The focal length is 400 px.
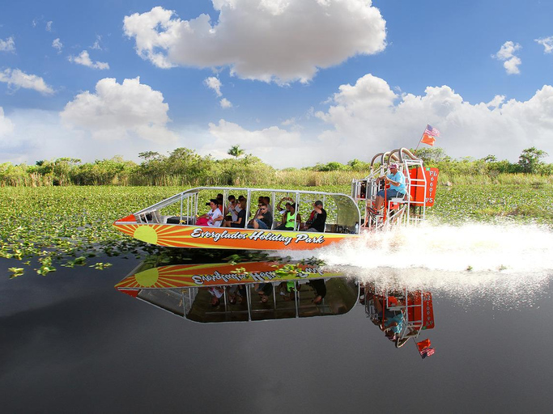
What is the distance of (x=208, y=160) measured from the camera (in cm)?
5500

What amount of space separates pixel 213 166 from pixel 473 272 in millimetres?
46392

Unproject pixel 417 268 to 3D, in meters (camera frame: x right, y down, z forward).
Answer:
(3.50, 1.54, 9.89)

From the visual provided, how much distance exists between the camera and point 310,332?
20.6 ft

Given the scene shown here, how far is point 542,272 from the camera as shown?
32.2 feet

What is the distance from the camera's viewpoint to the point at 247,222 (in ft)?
34.9

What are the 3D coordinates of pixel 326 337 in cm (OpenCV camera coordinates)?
(77, 201, 610)

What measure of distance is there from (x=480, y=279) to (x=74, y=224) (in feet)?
49.6

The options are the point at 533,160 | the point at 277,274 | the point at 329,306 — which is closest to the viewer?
the point at 329,306

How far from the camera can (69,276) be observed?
924cm

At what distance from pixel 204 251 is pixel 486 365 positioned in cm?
833

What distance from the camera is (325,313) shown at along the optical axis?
7.07 m

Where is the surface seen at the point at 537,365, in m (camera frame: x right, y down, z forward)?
(3.50, 2.14, 5.38)

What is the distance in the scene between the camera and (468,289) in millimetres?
8455

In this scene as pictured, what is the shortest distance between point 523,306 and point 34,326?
8696 millimetres

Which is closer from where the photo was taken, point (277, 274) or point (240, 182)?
point (277, 274)

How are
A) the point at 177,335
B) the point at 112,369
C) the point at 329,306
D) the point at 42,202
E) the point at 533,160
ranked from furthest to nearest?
1. the point at 533,160
2. the point at 42,202
3. the point at 329,306
4. the point at 177,335
5. the point at 112,369

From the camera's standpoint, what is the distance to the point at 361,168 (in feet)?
213

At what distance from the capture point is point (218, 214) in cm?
1108

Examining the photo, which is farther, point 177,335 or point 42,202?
point 42,202

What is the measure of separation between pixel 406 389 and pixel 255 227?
639 centimetres

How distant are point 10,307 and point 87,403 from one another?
4.09 metres
